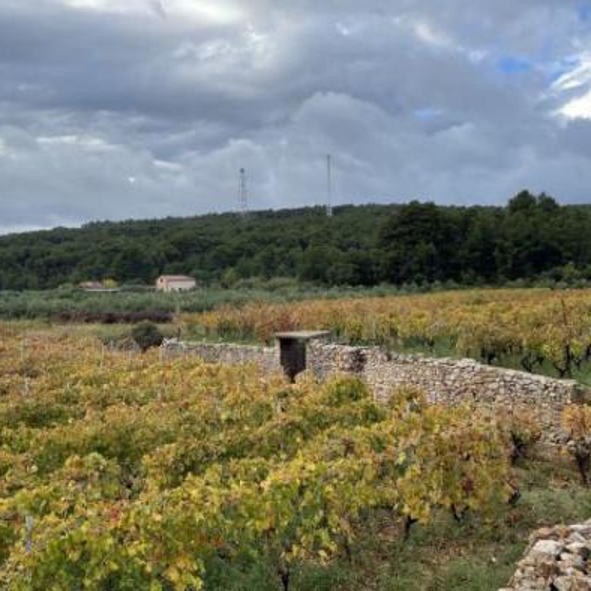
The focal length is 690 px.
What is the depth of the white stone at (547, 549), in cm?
603.1
